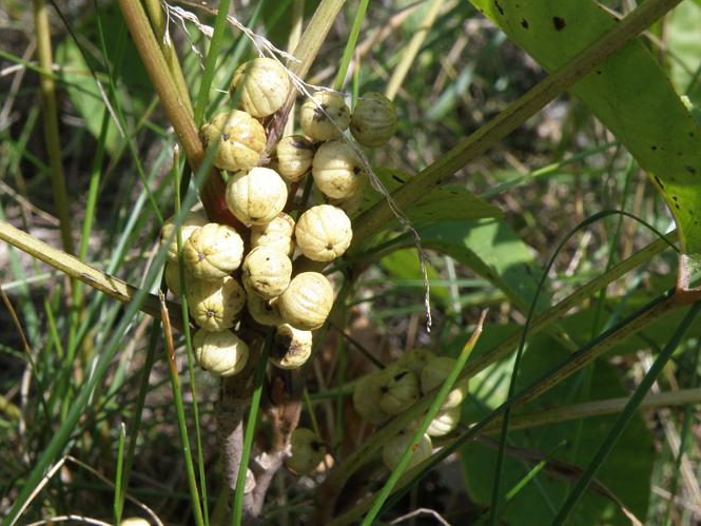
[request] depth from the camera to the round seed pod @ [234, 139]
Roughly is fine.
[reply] approximately 109 mm
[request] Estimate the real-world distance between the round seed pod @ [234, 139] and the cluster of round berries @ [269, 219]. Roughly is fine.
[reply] approximately 7 mm
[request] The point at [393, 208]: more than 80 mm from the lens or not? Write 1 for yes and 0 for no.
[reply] 1
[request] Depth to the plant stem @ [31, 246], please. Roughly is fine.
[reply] approximately 111 mm
